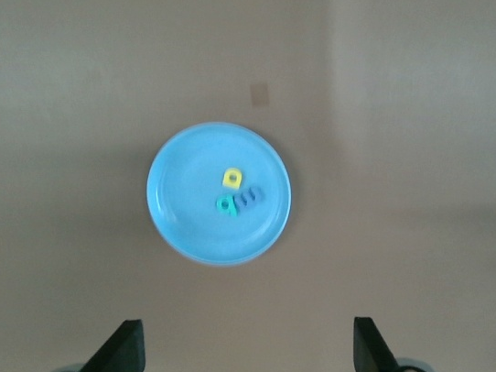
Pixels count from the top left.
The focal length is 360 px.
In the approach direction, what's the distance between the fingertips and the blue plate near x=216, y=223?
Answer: Looks like 13.8 in.
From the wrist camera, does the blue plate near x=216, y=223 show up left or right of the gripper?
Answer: Left, that's it.
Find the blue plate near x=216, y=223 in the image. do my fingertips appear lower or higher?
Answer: In the image, the fingertips appear lower than the blue plate near x=216, y=223.
